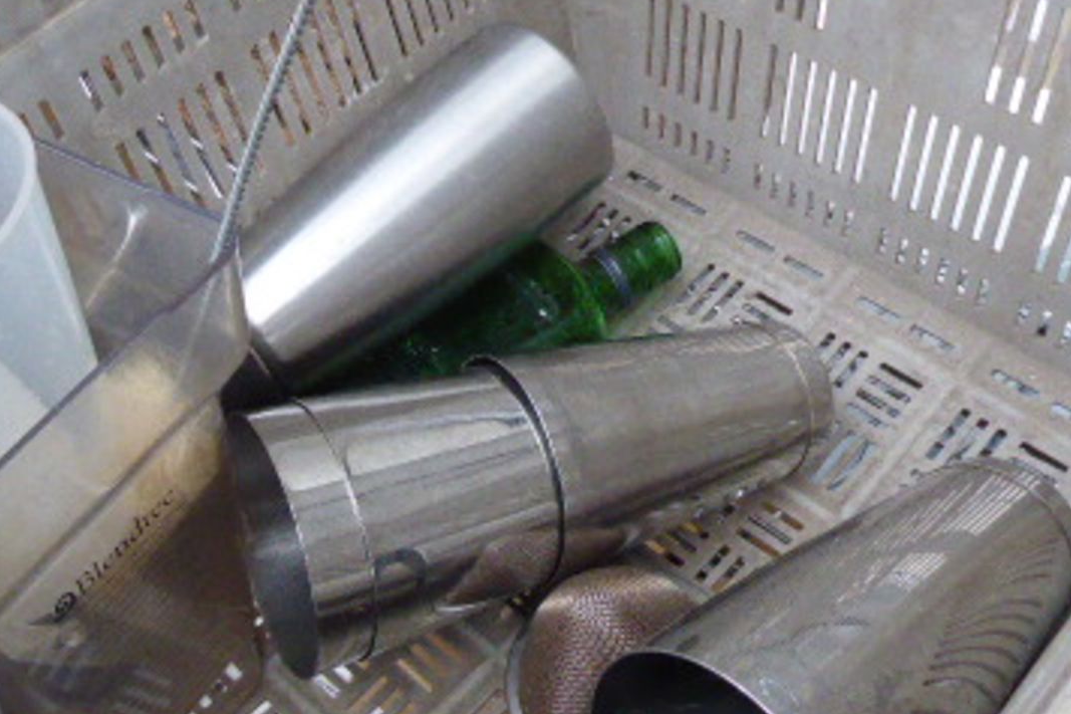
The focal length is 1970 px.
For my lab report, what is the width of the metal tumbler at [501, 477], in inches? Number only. 3.2
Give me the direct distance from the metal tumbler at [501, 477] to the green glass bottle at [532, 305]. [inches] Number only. 6.3
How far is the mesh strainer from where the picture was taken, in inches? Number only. 29.1
